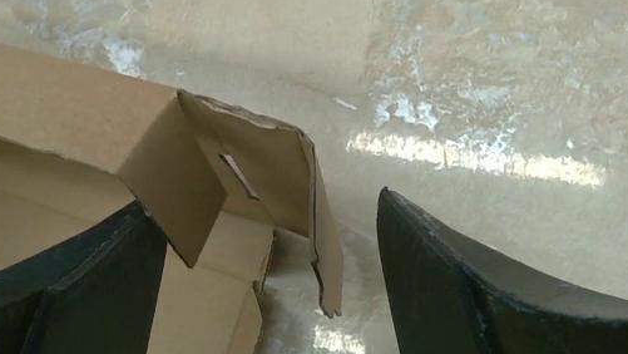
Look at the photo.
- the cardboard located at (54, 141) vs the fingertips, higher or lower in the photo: higher
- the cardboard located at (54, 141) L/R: left
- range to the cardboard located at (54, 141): 11.3 cm
